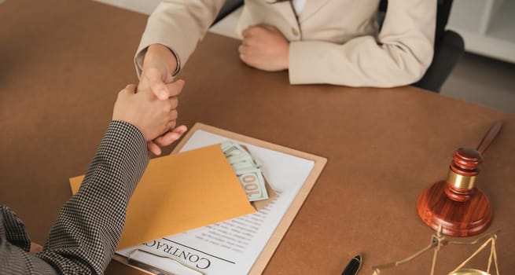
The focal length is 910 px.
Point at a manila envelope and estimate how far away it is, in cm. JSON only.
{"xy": [183, 195], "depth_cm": 135.9}
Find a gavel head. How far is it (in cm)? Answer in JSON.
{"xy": [463, 174], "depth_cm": 126.8}
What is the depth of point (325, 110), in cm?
152.2
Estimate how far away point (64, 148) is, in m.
1.457
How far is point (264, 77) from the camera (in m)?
1.617
